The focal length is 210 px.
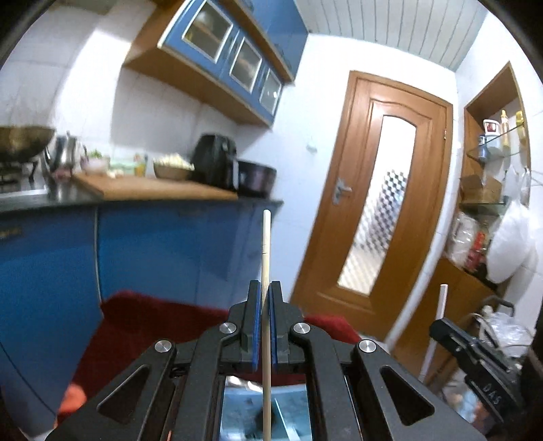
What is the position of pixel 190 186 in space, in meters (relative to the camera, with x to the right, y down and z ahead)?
(-0.303, -0.183, 0.783)

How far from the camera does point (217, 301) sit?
1107 millimetres

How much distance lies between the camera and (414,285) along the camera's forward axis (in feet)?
3.92

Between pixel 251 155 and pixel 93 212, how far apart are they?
133.5 centimetres

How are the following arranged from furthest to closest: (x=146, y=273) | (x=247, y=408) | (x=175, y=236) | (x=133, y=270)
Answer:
(x=175, y=236) → (x=146, y=273) → (x=133, y=270) → (x=247, y=408)

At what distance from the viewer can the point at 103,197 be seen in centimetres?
35.5

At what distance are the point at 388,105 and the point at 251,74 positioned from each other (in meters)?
0.97

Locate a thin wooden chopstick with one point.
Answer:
(266, 237)

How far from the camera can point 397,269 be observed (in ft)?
4.08

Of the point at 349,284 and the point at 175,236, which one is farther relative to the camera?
the point at 349,284

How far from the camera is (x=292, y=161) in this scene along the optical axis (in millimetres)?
1442

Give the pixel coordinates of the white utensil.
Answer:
(441, 305)

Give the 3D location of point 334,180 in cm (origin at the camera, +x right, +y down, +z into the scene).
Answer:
(46.3, -35.0, 134.8)

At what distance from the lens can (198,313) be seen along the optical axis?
40.6cm

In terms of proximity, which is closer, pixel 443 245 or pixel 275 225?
pixel 443 245

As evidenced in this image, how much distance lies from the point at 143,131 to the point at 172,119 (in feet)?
0.68

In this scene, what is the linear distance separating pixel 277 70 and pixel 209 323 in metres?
1.56

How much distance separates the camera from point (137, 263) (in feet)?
1.76

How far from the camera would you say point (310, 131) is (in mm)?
1360
